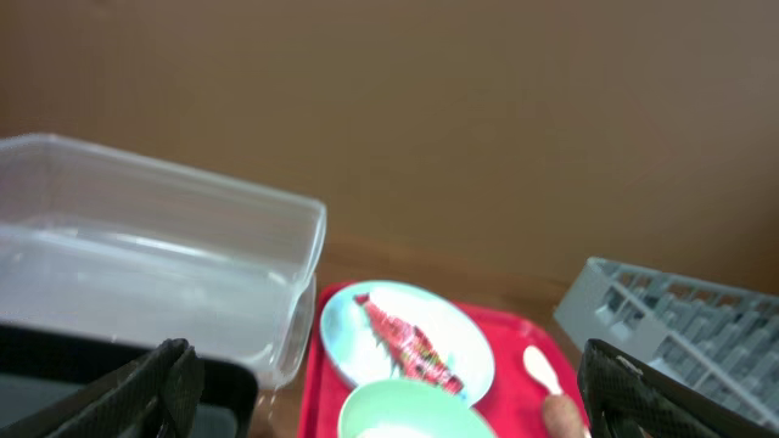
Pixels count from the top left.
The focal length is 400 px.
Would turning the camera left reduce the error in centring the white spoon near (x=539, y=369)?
no

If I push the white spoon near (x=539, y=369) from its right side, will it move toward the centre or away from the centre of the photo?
toward the centre

